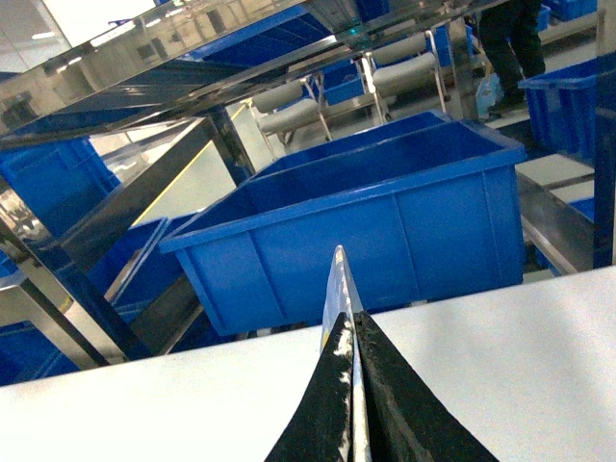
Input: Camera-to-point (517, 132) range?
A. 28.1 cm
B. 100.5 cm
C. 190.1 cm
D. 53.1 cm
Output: B
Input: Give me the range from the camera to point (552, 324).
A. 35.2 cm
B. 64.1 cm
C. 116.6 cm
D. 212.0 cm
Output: A
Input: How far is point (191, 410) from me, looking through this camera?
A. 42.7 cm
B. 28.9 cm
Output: A
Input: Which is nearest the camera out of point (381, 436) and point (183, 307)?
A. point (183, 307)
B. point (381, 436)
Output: B
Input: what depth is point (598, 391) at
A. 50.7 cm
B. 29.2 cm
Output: B
